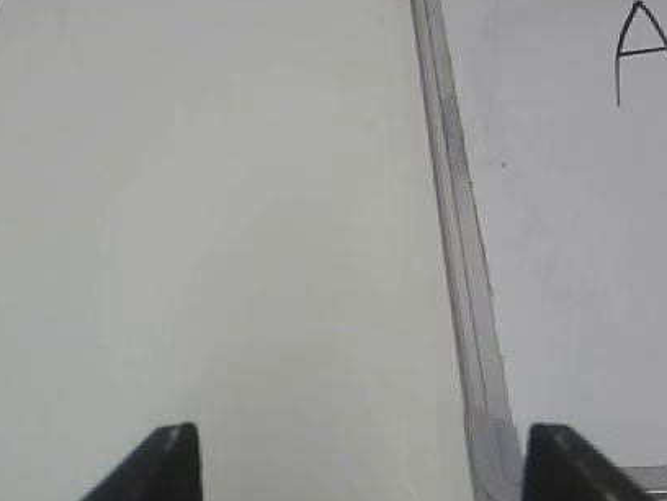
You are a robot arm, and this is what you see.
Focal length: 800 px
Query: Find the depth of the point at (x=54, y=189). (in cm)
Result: 48.4 cm
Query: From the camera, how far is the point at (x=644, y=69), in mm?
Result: 504 mm
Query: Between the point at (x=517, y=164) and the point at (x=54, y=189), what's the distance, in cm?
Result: 27.3 cm
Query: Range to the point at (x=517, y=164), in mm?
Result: 461 mm
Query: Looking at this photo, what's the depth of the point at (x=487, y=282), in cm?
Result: 41.1 cm
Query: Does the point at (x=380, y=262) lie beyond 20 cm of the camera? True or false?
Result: True
